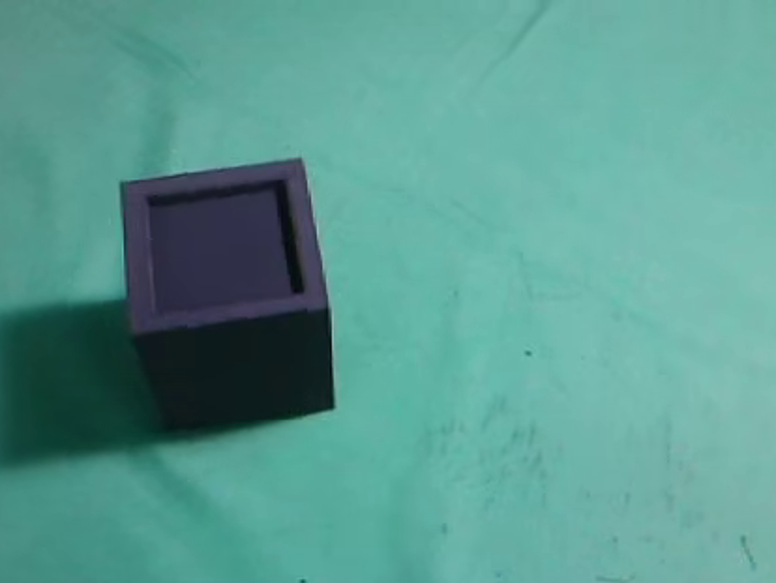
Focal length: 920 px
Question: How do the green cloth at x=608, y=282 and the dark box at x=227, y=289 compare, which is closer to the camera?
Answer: the dark box

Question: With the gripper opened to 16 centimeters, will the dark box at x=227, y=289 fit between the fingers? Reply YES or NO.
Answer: YES

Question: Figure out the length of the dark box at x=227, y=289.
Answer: 113 millimeters

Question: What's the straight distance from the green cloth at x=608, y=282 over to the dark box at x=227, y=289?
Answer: 200 millimeters

